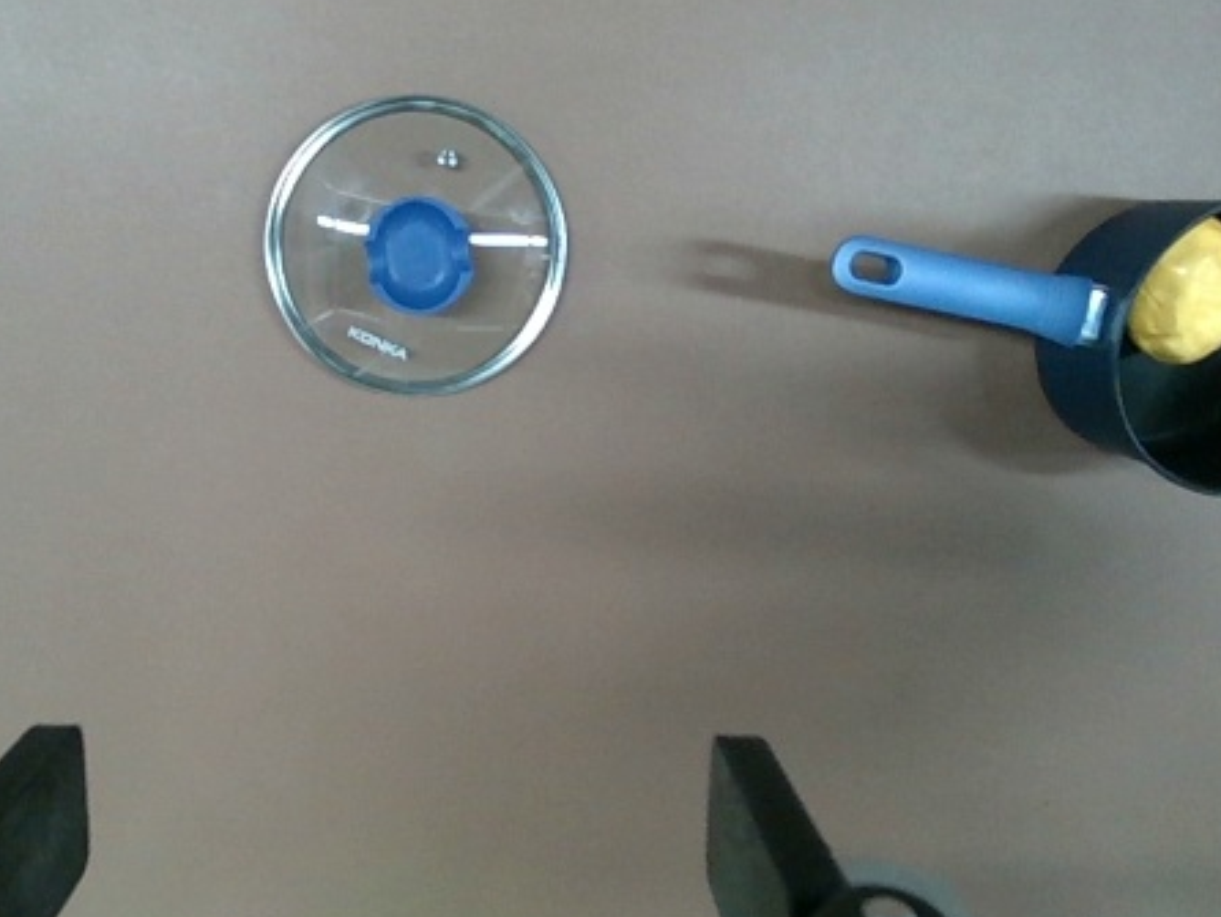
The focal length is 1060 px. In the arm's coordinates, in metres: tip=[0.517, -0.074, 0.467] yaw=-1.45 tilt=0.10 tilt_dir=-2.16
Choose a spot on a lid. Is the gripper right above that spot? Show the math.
Lid: pixel (417, 242)
Spot straight below the gripper: (385, 378)
Gap right in the image ≈ 0.018 m
Gap up in the image ≈ 0.080 m
Image right, in the arm's axes = (cos(yaw), sin(yaw)) = (cos(-1.45), sin(-1.45)) = (0.121, -0.993)
Image up, in the arm's axes = (-sin(yaw), cos(yaw)) = (0.993, 0.121)
Move = gap right · image right + gap up · image up = 0.018 · (0.121, -0.993) + 0.080 · (0.993, 0.121) = (0.082, -0.008) m
Goal = tip + move = (0.517, -0.074) + (0.082, -0.008) = (0.599, -0.082) m
Distance to move = √(0.082² + (-0.008)²) = 0.082 m
Lined up (within 0.02 m)? 0.082 ≥ 0.02, so no
